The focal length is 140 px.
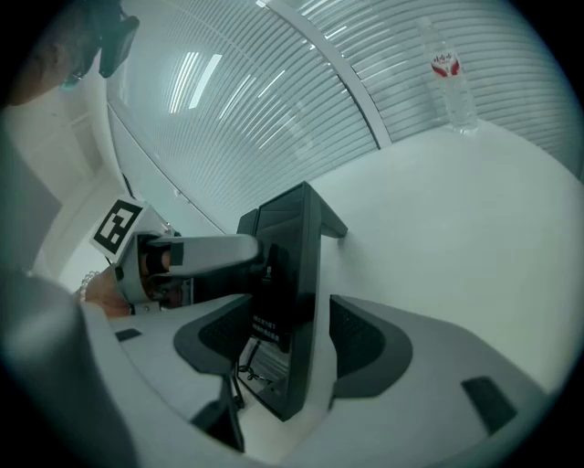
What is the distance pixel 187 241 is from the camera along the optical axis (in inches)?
3.92

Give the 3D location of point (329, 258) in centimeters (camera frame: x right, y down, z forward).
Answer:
(6.1, 4.5, 21.9)

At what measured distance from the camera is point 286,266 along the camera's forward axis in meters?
0.110

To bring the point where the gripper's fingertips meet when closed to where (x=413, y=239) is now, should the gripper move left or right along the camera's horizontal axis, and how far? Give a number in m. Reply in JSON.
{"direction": "right", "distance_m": 0.166}

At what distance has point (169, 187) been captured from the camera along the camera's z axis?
838 mm

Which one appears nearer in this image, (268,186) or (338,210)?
(338,210)

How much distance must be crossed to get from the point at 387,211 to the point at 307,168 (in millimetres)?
337

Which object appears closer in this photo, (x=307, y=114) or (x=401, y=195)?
(x=401, y=195)

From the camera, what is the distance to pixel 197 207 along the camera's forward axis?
896 mm

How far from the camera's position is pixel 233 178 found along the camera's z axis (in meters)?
0.597

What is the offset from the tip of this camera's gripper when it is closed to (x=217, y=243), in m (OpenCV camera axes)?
(-0.055, -0.043, -0.001)

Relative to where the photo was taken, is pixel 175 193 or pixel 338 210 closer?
pixel 338 210

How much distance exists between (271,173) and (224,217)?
53.0 centimetres

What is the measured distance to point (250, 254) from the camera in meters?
0.111

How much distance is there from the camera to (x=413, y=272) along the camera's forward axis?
0.417ft

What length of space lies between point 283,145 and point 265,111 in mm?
124

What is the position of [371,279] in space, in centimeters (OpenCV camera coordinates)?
(10.1, 6.1, 15.5)

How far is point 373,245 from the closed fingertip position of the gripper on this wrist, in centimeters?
14.7

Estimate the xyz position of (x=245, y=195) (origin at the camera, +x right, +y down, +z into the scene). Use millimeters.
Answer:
(-228, -175, 648)

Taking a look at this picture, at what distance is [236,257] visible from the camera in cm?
10.7

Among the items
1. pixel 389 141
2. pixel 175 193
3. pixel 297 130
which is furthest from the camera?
pixel 175 193

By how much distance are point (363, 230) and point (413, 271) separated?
3.79 inches

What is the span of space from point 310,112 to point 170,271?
0.464 meters

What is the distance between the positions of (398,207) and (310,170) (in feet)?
1.108

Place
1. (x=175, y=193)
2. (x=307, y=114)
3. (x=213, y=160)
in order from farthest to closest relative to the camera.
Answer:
(x=175, y=193) > (x=213, y=160) > (x=307, y=114)

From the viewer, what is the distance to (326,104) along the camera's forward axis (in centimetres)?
29.2
